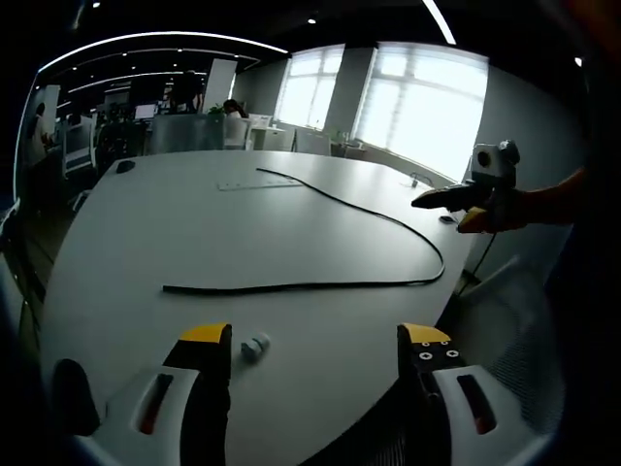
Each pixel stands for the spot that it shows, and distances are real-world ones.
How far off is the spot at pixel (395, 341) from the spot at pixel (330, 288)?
12.7 centimeters.
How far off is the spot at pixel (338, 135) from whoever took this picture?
306.0 centimeters.
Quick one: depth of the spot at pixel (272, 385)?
16.1 centimeters.
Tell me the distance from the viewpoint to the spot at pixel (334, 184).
80.9 centimeters.
